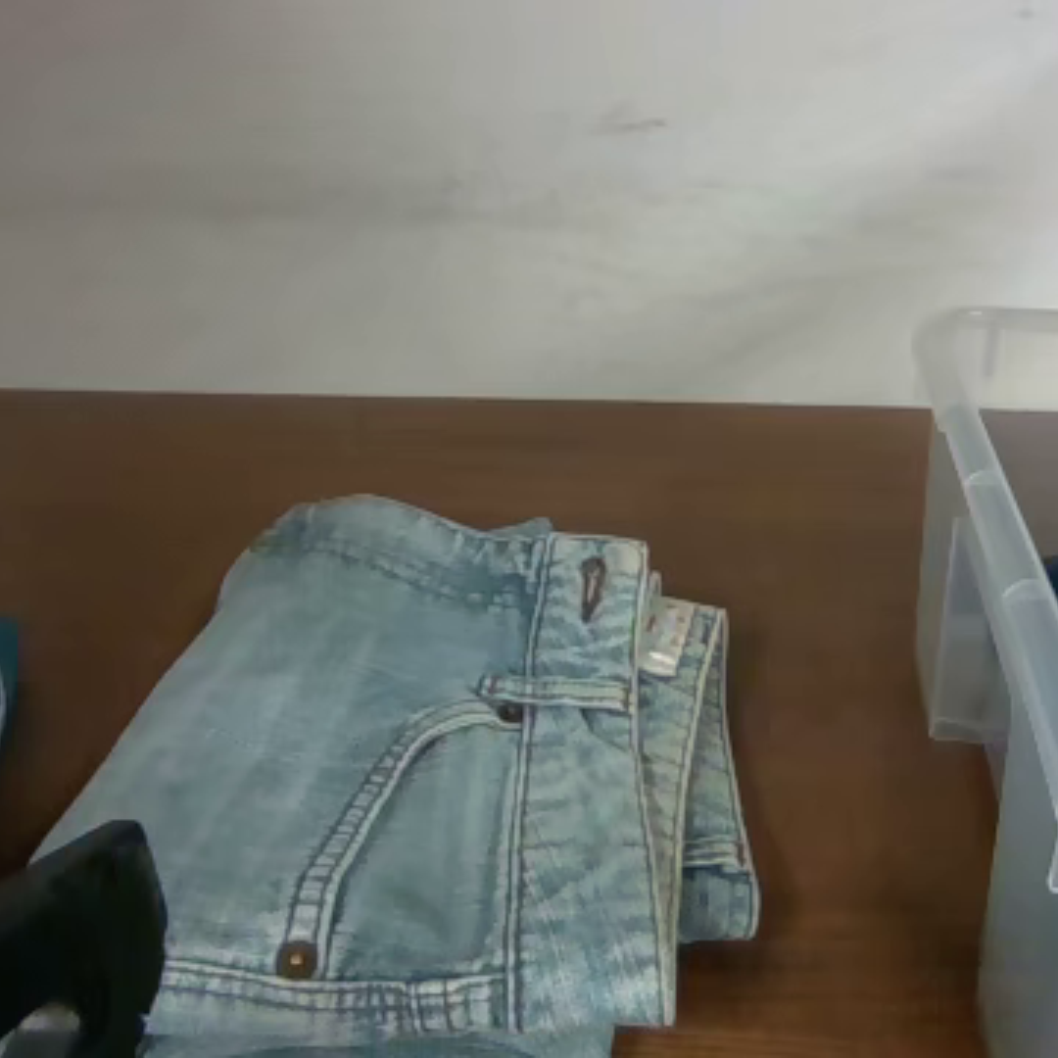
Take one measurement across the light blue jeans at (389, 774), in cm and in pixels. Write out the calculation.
Physical size ≈ 19.7 cm
Edges: (94, 777), (729, 772)
Apparent size = sqrt((729 - 94)^2 + (777 - 772)^2) = 635 px
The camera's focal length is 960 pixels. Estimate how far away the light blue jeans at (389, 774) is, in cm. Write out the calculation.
Distance from the camera = focal length * physical size / apparent size = 960 * 19.7 / 635 = 29.8 cm
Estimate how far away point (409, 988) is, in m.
0.228
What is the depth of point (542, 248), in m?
0.590
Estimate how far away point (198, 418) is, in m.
0.616
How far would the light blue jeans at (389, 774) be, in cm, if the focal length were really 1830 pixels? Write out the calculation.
Distance from the camera = focal length * physical size / apparent size = 1830 * 19.7 / 635 = 56.8 cm
